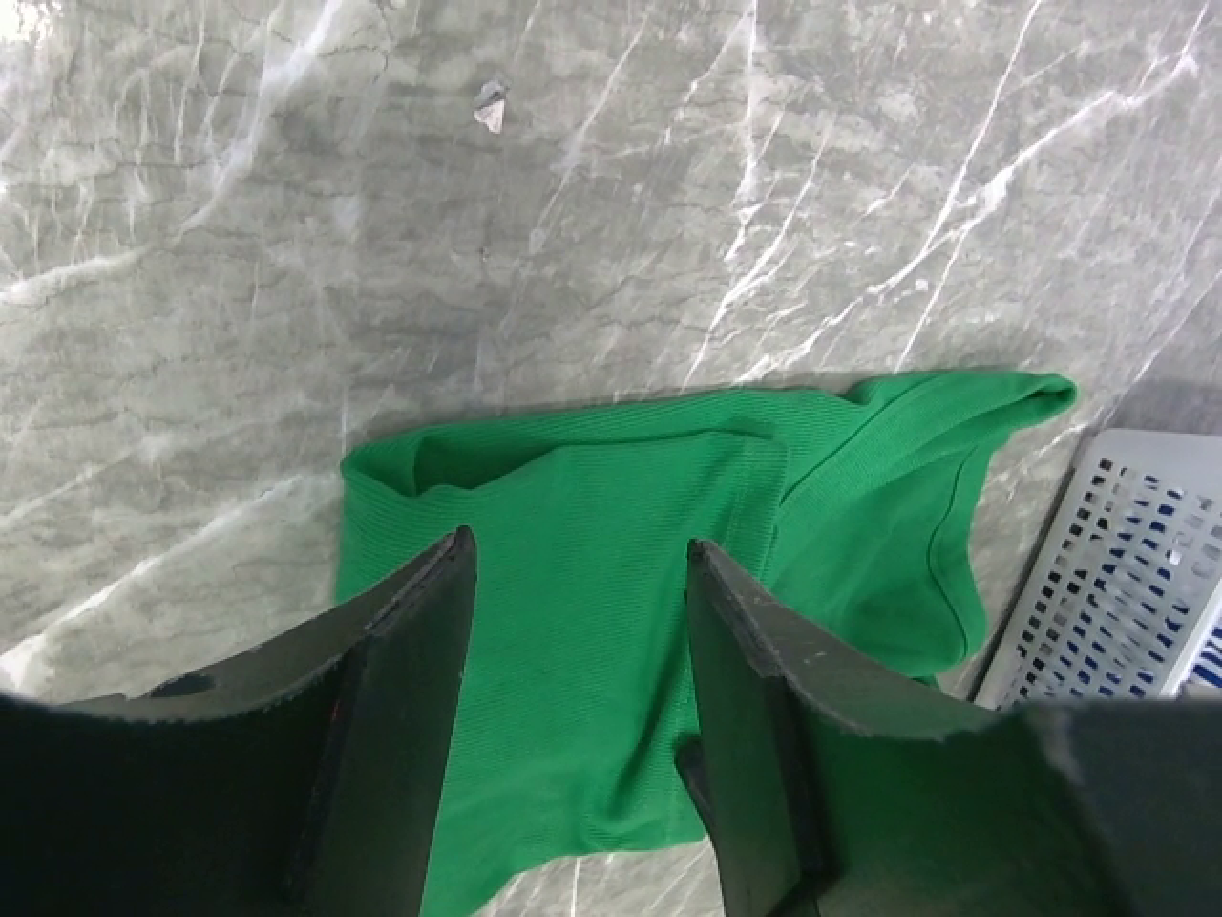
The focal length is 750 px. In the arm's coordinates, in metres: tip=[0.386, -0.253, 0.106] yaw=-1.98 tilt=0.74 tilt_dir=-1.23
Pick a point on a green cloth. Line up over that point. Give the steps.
Green cloth: pixel (842, 497)
Where the gripper would land: (428, 429)
Offset right in the image ≈ 0.168 m
Offset up in the image ≈ -0.058 m
Image right, in the arm's axes = (cos(yaw), sin(yaw)) = (cos(-1.98), sin(-1.98)) = (-0.398, -0.917)
Image up, in the arm's axes = (-sin(yaw), cos(yaw)) = (0.917, -0.398)
Move = offset right × image right + offset up × image up = 0.168 × (-0.398, -0.917) + (-0.058) × (0.917, -0.398) = (-0.120, -0.131) m
Goal = tip + move = (0.386, -0.253) + (-0.120, -0.131) = (0.266, -0.384) m
Length of the move = √((-0.120)² + (-0.131)²) = 0.178 m
Lined up before the move (within 0.02 m)? 0.178 ≥ 0.02, so no
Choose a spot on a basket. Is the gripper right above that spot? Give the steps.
Basket: pixel (1114, 619)
Where the gripper would land: (428, 429)
Offset right in the image ≈ 0.358 m
Offset up in the image ≈ -0.164 m
Image right, in the arm's axes = (cos(yaw), sin(yaw)) = (cos(-1.98), sin(-1.98)) = (-0.398, -0.917)
Image up, in the arm's axes = (-sin(yaw), cos(yaw)) = (0.917, -0.398)
Move = offset right × image right + offset up × image up = 0.358 × (-0.398, -0.917) + (-0.164) × (0.917, -0.398) = (-0.293, -0.263) m
Goal = tip + move = (0.386, -0.253) + (-0.293, -0.263) = (0.093, -0.516) m
Length of the move = √((-0.293)² + (-0.263)²) = 0.394 m
Lined up (within 0.02 m)? 0.394 ≥ 0.02, so no
